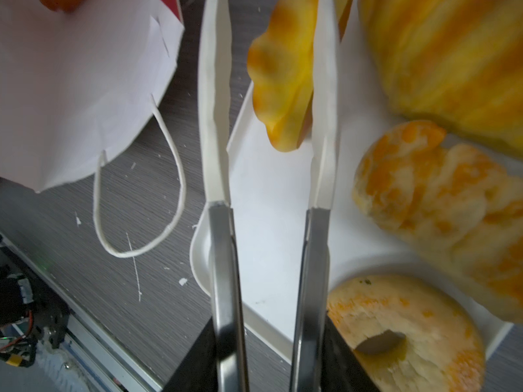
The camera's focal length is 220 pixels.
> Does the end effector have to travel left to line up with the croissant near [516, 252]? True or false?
false
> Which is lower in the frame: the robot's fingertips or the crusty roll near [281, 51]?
the robot's fingertips
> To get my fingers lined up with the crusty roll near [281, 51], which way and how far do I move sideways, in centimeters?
right: 0.7
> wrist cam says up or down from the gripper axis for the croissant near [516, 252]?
up
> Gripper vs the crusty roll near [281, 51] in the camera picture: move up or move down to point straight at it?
up
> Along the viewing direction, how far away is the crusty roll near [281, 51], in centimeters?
11.3
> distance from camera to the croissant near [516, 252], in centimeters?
9.7
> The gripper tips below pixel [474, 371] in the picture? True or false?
false
